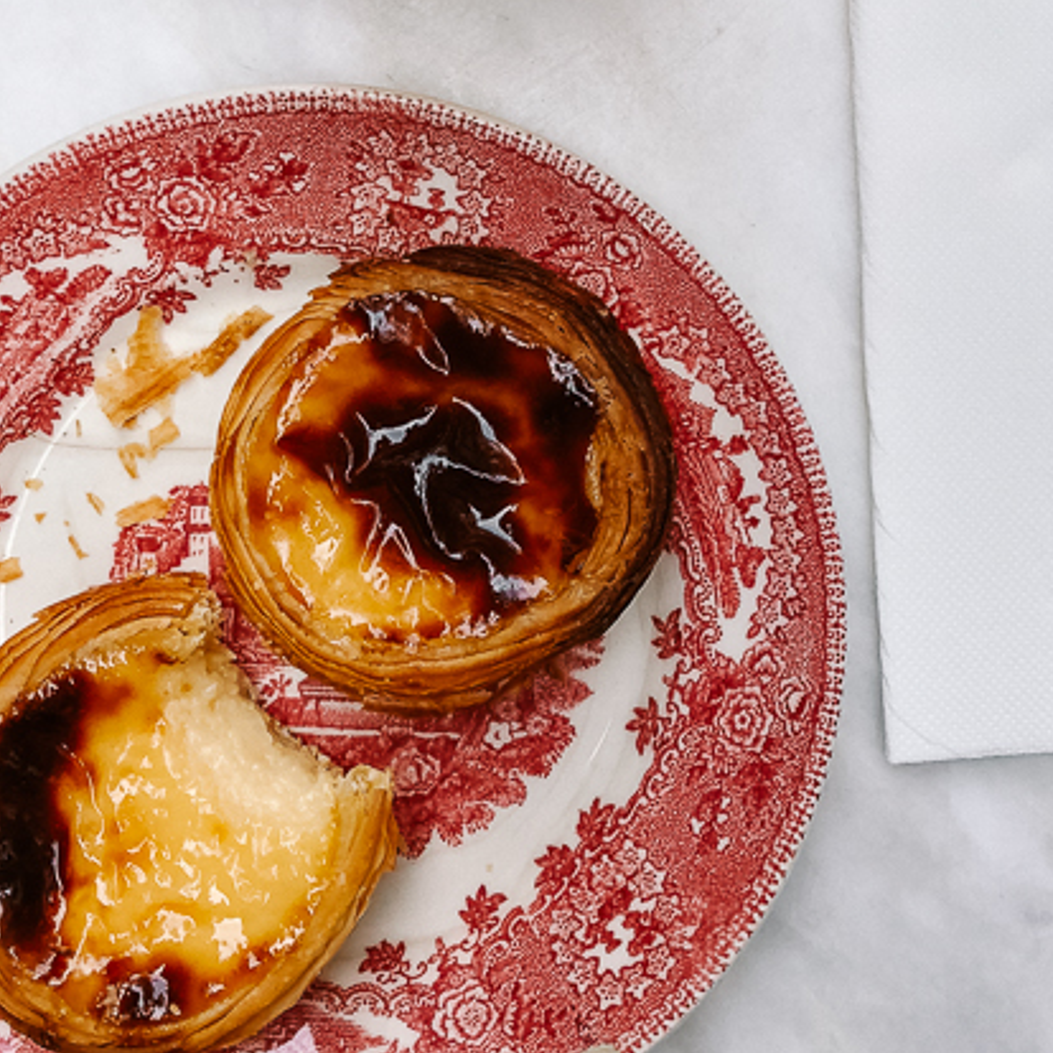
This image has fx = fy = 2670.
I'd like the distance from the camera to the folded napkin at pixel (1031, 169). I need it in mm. ~424 millimeters
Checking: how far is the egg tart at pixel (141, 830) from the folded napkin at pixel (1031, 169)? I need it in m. ~0.17 meters
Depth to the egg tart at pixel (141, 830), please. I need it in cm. ~40 centimeters
